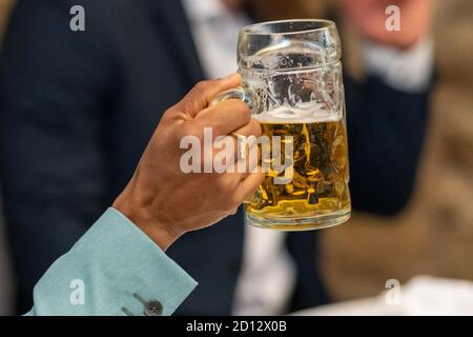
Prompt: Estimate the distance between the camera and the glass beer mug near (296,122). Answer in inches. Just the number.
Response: 44.8

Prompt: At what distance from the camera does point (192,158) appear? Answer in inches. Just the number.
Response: 42.8

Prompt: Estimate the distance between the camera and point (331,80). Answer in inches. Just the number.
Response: 45.7

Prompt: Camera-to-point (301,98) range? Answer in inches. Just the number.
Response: 45.1

